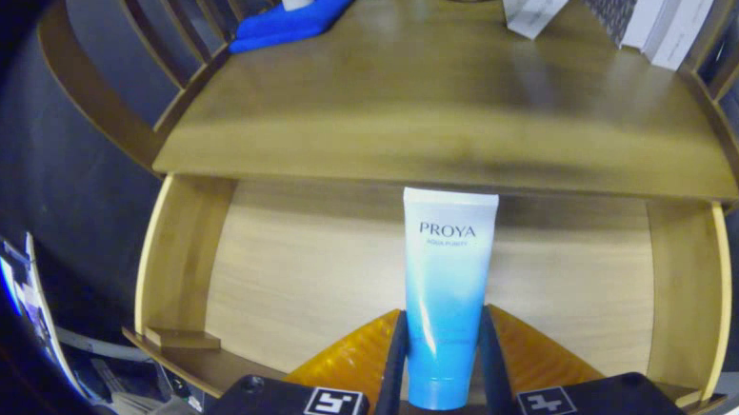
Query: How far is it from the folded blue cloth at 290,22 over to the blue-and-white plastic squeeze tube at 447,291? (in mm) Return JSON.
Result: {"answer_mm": 364}
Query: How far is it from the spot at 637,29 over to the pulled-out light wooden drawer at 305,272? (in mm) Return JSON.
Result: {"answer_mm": 434}
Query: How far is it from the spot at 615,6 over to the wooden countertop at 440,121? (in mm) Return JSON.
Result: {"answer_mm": 251}
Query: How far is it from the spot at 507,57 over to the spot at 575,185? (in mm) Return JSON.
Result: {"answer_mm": 151}
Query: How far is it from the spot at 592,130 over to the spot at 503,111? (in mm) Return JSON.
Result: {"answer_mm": 68}
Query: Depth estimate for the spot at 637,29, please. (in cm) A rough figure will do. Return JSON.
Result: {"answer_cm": 15}
